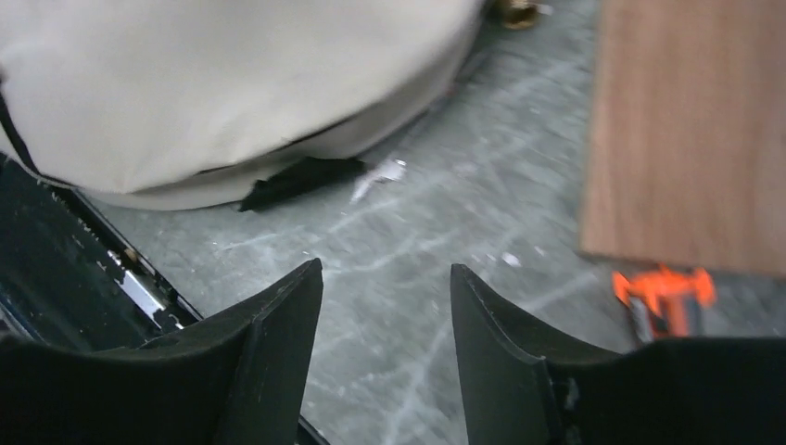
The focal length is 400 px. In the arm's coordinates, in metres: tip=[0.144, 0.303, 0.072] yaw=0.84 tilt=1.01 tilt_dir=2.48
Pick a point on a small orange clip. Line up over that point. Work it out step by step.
Small orange clip: at (663, 292)
Going straight down, the gripper lands at: (402, 273)
Error right in the image ≈ 0.118 m
Error up in the image ≈ -0.009 m
Image right, in the arm's axes = (cos(yaw), sin(yaw)) = (cos(0.84), sin(0.84)) = (0.667, 0.745)
Image up, in the arm's axes = (-sin(yaw), cos(yaw)) = (-0.745, 0.667)
Move = error right * image right + error up * image up = 0.118 * (0.667, 0.745) + (-0.009) * (-0.745, 0.667) = (0.085, 0.082) m
Target = tip + move = (0.144, 0.303) + (0.085, 0.082) = (0.229, 0.385) m
Length of the move = sqrt(0.085^2 + 0.082^2) = 0.118 m
Lined up before moving (within 0.02 m)? 0.118 >= 0.02, so no
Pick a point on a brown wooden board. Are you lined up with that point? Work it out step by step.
Brown wooden board: at (686, 130)
Going straight down, the gripper lands at: (402, 273)
Error right in the image ≈ 0.143 m
Error up in the image ≈ 0.070 m
Image right, in the arm's axes = (cos(yaw), sin(yaw)) = (cos(0.84), sin(0.84)) = (0.667, 0.745)
Image up, in the arm's axes = (-sin(yaw), cos(yaw)) = (-0.745, 0.667)
Move = error right * image right + error up * image up = 0.143 * (0.667, 0.745) + 0.070 * (-0.745, 0.667) = (0.043, 0.153) m
Target = tip + move = (0.144, 0.303) + (0.043, 0.153) = (0.187, 0.456) m
Length of the move = sqrt(0.043^2 + 0.153^2) = 0.159 m
Lined up (within 0.02 m)? 0.159 >= 0.02, so no
